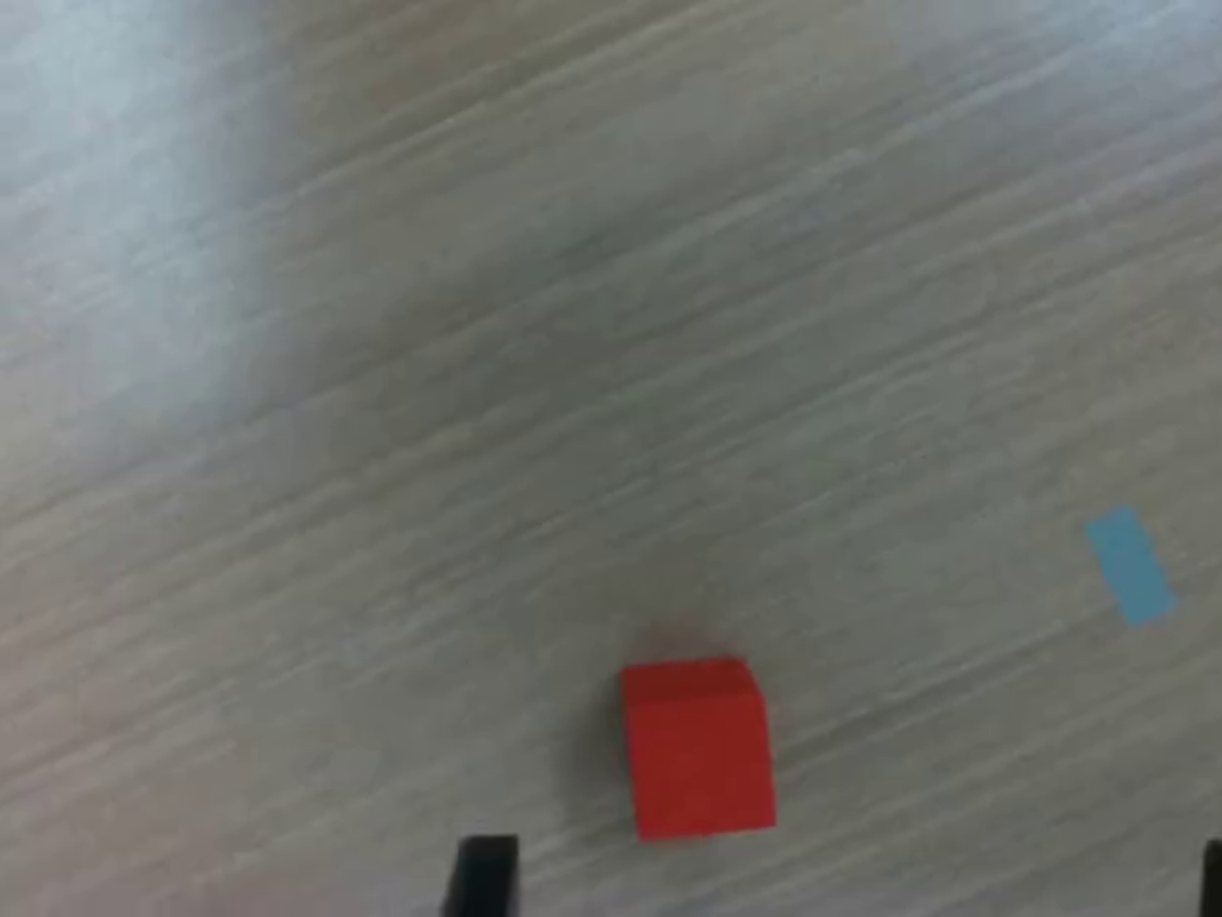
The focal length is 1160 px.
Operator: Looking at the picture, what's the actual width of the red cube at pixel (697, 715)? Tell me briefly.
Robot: The real-world width of the red cube at pixel (697, 715) is close to 0.025 meters.
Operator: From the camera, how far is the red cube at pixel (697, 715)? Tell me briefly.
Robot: The camera sees the red cube at pixel (697, 715) at a depth of 0.212 meters.
